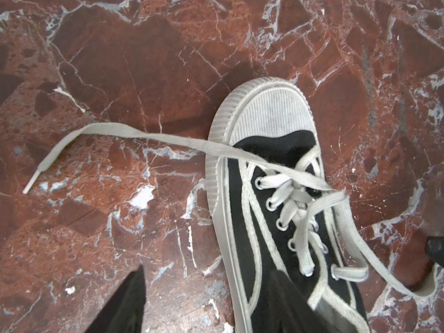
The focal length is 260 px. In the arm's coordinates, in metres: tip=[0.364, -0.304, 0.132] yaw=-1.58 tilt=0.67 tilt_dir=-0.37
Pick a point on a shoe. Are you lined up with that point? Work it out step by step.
Shoe: at (278, 208)
Where the gripper would land if lowered straight down: (163, 229)
Offset right in the picture ≈ 0.075 m
Offset up in the picture ≈ 0.019 m
Picture right, in the arm's axes = (cos(yaw), sin(yaw)) = (cos(-1.58), sin(-1.58)) = (-0.009, -1.000)
Picture up, in the arm's axes = (-sin(yaw), cos(yaw)) = (1.000, -0.009)
Move = offset right · picture right + offset up · picture up = 0.075 · (-0.009, -1.000) + 0.019 · (1.000, -0.009) = (0.018, -0.075) m
Target = tip + move = (0.364, -0.304) + (0.018, -0.075) = (0.382, -0.379) m
Length of the move = √(0.018² + (-0.075)²) = 0.077 m
Lined up (within 0.02 m)? 0.077 ≥ 0.02, so no
